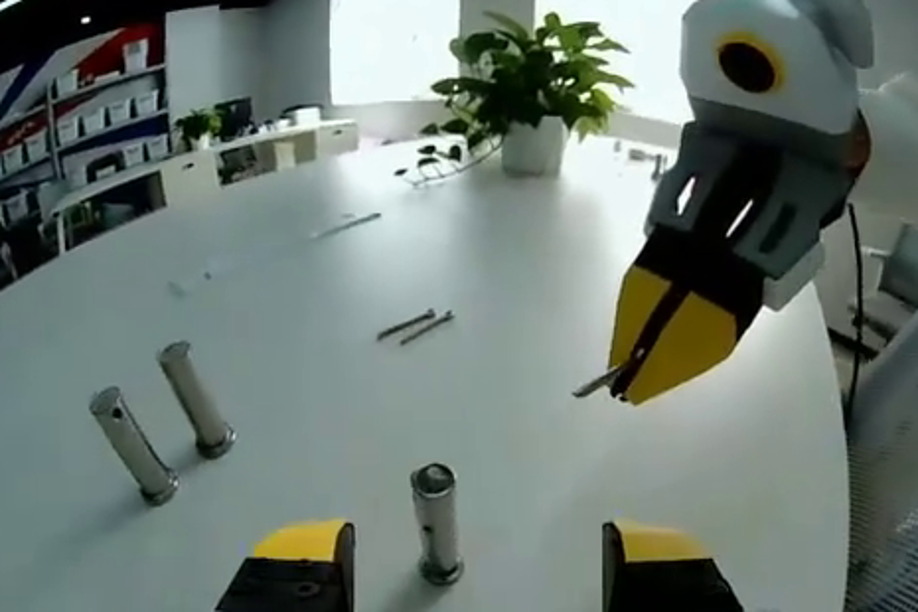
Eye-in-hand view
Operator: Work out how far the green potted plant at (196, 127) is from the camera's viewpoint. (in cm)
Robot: 233.5 centimetres
